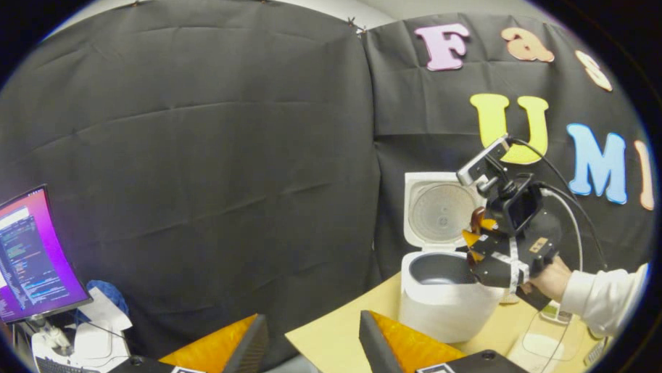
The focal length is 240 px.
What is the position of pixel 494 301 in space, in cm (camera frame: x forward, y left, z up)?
(37.0, -39.2, -27.9)

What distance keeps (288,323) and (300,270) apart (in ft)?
1.144

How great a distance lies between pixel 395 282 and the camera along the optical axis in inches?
30.54

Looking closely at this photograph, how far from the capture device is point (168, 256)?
0.616 m

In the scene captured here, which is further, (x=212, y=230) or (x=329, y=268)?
(x=329, y=268)

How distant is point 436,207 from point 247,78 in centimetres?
83.3

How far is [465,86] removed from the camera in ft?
2.771

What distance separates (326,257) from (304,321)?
432mm

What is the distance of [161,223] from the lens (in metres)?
0.602

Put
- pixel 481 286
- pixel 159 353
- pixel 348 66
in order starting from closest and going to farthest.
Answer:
pixel 481 286 < pixel 159 353 < pixel 348 66

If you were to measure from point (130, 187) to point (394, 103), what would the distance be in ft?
4.068

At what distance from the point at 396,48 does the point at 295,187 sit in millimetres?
1050

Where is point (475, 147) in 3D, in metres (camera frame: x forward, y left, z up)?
(0.871, -0.639, 0.214)

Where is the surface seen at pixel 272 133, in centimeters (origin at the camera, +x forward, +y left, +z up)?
(85.2, 21.8, 23.8)

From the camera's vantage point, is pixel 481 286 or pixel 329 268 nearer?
pixel 481 286

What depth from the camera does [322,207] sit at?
1032mm

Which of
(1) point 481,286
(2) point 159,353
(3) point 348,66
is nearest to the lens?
(1) point 481,286

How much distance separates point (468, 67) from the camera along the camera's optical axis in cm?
79.9

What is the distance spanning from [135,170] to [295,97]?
68.8 cm

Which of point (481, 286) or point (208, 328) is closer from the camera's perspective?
point (481, 286)

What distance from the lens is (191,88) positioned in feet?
2.051

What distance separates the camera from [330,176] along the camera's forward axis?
1046 mm

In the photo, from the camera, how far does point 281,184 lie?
89.4cm
